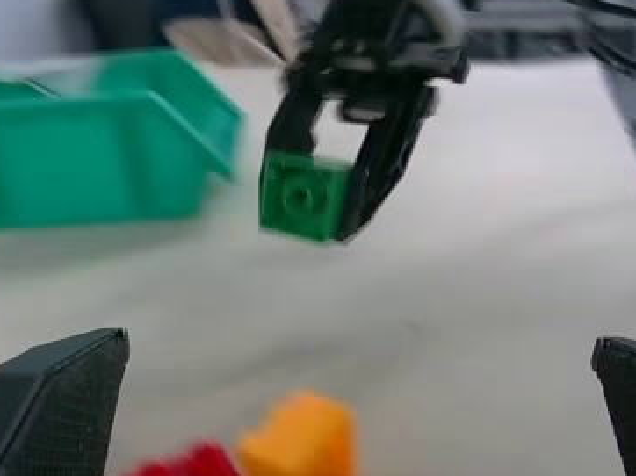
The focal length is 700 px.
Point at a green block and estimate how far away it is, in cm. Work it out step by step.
Location: (304, 188)
Opposite edges: (262, 190), (344, 204)
Size in the image = sqrt((344 - 262)^2 + (204 - 190)^2) = 83 px
Physical size: about 3.5 cm
Distance = focal length * physical size / size in the image = 700 * 3.5 / 83 = 29.5 cm
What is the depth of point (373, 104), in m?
0.289
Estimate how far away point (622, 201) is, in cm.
41.2
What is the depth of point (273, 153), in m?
0.286
